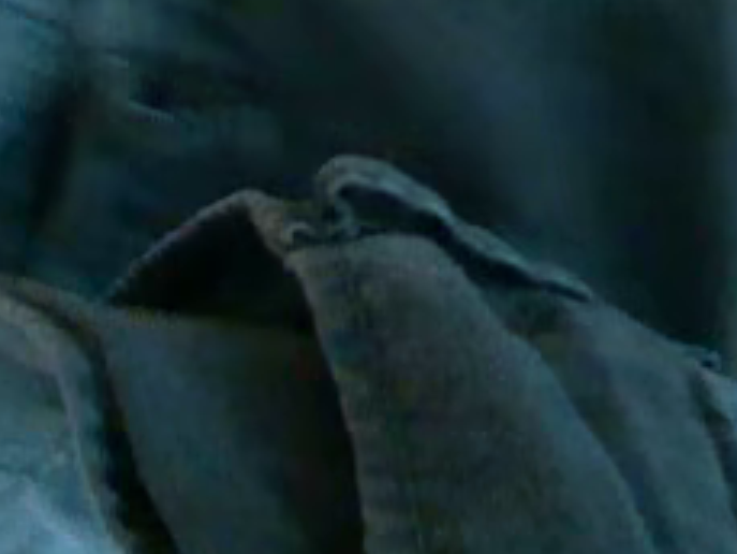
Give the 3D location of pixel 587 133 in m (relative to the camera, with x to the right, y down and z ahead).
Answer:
(0.054, -0.035, 0.268)

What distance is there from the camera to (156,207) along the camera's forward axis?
21.6cm

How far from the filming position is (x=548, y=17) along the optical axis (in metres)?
0.255

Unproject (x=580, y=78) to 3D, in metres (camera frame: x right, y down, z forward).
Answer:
(0.052, -0.048, 0.264)

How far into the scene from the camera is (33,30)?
0.199m

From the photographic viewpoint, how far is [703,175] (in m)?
0.287

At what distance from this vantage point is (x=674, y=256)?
28.9 centimetres

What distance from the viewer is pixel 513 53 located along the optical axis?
0.253 metres

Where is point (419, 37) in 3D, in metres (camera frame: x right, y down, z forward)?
(0.011, -0.053, 0.241)

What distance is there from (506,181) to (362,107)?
43mm

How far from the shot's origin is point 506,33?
25.1 centimetres

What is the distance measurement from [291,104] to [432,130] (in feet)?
0.119

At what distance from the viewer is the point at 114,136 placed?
21.1 centimetres

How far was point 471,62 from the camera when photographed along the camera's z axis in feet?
0.816
